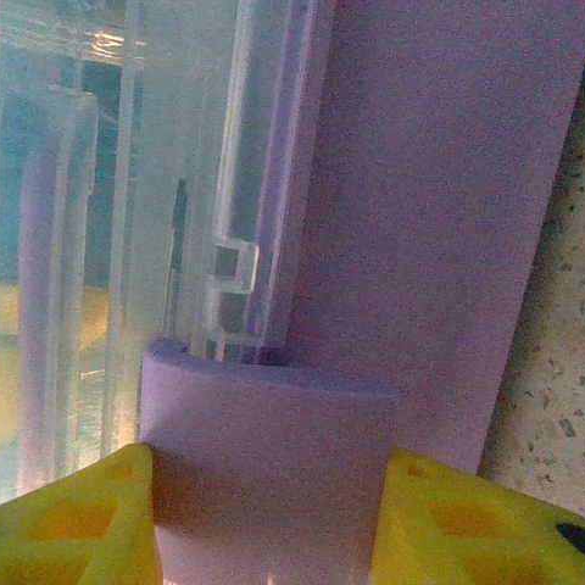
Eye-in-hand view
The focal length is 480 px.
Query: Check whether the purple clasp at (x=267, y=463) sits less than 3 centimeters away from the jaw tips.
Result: Yes
